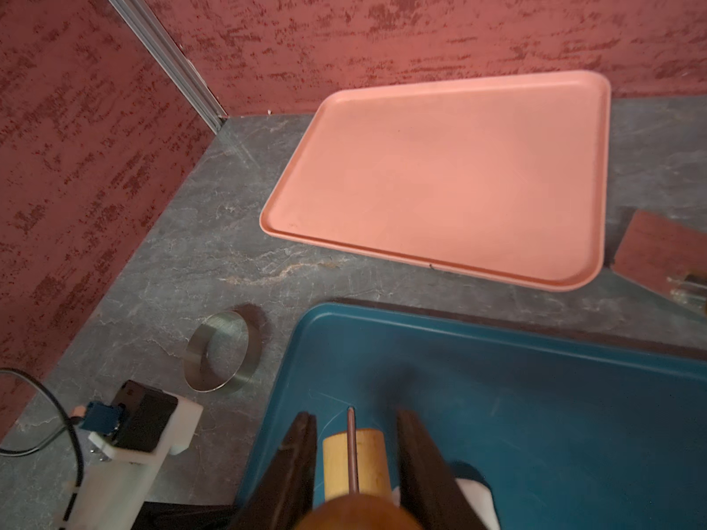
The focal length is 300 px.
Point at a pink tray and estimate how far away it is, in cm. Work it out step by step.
Pixel: (444, 175)
Edges: (285, 168), (607, 182)
Apparent span = √((607 - 285)² + (182 - 168)²) = 322 px
Physical span ≈ 38.3 cm
Depth = focal length × physical span / apparent span = 300 × 38.3 / 322 = 35.7 cm
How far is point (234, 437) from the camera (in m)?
0.29
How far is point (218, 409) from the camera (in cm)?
31.1
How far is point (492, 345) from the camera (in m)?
0.25
